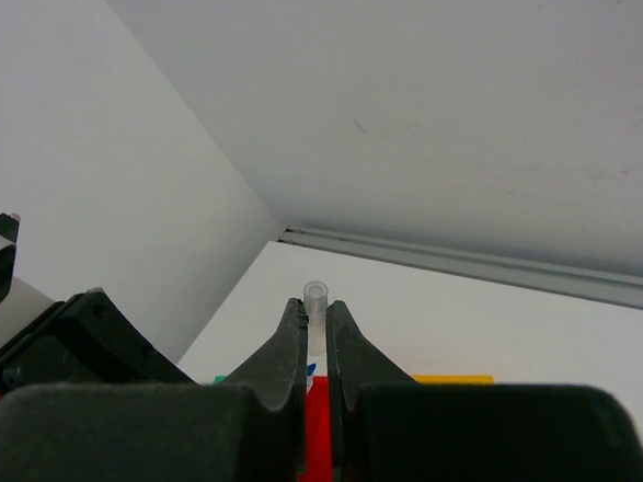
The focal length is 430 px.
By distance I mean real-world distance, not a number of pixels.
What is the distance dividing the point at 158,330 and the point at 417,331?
53.4cm

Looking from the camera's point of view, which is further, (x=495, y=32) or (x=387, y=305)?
(x=387, y=305)

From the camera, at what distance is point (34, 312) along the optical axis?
0.209 meters

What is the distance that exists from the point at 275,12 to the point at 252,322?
0.477 metres

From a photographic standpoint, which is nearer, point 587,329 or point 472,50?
point 472,50

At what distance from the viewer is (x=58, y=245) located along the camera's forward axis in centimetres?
70.3

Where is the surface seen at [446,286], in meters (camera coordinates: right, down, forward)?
(0.174, 0.063, 0.597)

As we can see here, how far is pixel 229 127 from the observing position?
81.0 centimetres

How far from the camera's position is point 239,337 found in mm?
734

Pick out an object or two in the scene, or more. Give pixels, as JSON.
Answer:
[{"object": "red bin", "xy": [317, 438]}, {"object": "small clear tube-like cap", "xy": [316, 296]}]

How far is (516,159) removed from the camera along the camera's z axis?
49.1cm

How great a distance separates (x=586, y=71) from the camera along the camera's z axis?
37.8cm

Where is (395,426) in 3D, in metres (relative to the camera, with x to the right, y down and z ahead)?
(0.006, 0.014, 0.032)

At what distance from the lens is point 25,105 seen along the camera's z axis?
0.647 meters

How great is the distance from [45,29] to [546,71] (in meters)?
0.698

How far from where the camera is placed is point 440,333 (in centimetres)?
55.2

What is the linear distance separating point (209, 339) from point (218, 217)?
0.878 feet

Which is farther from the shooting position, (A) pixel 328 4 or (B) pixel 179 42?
(B) pixel 179 42
